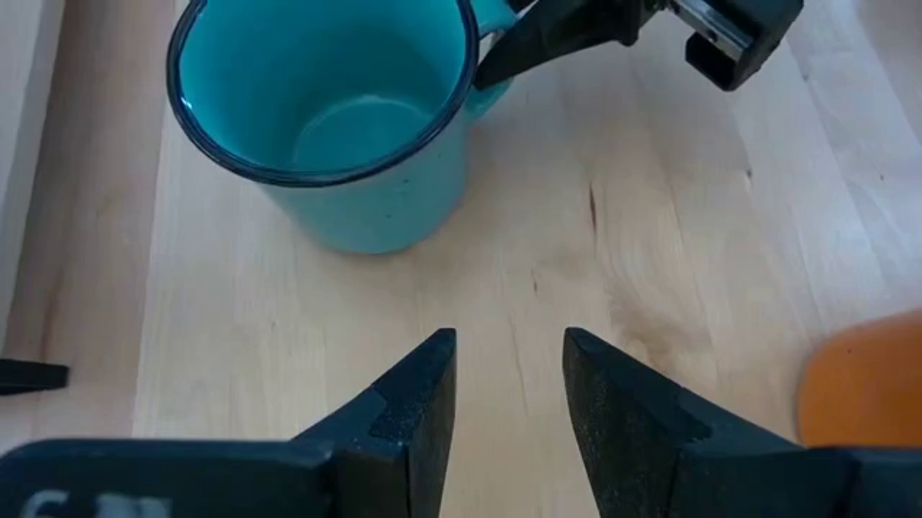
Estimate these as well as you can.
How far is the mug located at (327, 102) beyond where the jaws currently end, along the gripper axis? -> 0.164 metres
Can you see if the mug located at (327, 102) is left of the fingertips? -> yes
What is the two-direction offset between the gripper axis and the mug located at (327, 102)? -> left 0.084 metres, up 0.052 metres
